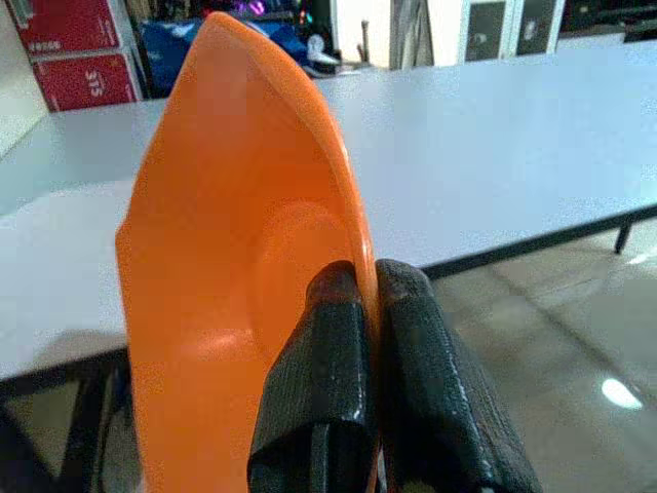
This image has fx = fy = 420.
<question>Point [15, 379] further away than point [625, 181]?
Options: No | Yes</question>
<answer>No</answer>
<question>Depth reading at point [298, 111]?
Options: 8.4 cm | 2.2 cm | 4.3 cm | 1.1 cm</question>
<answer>8.4 cm</answer>
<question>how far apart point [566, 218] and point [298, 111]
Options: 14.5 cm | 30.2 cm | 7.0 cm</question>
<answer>30.2 cm</answer>
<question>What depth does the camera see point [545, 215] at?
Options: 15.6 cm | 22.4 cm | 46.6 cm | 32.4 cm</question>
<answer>32.4 cm</answer>
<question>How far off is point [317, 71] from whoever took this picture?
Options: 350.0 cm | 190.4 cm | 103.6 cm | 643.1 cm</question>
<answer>103.6 cm</answer>
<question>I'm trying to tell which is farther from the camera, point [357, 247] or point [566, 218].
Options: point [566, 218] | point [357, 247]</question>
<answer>point [566, 218]</answer>
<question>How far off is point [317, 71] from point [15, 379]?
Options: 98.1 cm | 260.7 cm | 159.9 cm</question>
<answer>98.1 cm</answer>
